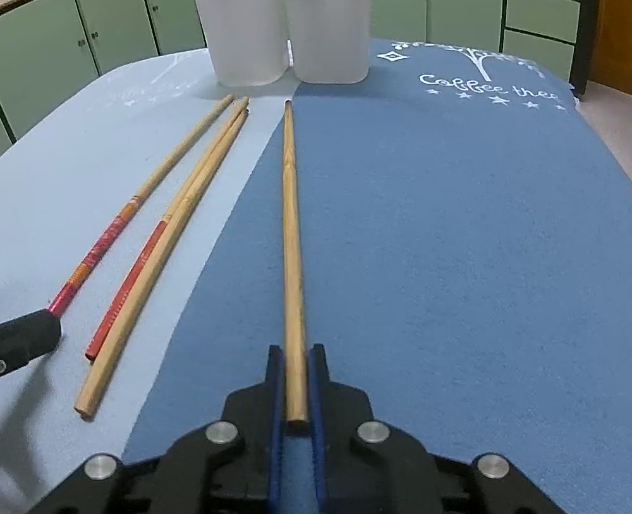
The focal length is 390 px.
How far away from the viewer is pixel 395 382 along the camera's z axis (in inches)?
4.74

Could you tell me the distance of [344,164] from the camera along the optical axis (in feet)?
0.699

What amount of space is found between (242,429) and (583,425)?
0.111 metres

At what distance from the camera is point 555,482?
88 millimetres

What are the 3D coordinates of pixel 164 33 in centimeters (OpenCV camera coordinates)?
(-78.8, -119.5, 169.3)

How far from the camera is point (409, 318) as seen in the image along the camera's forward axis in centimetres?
13.8

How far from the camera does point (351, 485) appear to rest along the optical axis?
2.51 inches

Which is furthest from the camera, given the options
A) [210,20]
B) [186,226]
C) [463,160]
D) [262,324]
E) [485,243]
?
[210,20]

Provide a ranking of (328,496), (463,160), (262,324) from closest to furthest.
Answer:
(328,496) < (262,324) < (463,160)

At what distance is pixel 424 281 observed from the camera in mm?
150

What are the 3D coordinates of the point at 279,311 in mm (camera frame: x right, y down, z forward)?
(-14, 20, 144)

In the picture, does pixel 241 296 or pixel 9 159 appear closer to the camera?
pixel 241 296

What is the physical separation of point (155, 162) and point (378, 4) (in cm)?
185.3

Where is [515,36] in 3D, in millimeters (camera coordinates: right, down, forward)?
(962, -1046, 1447)

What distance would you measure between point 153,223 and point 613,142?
5.816ft

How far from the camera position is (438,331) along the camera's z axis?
5.23 inches

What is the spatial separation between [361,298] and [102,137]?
0.270 m

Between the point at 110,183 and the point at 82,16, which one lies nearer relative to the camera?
the point at 110,183

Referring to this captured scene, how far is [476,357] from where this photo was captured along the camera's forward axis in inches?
4.86

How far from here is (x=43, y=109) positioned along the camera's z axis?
1.191 m

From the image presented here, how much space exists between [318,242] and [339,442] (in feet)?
0.344

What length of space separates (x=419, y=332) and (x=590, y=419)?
7.3 centimetres

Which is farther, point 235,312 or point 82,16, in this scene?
point 82,16
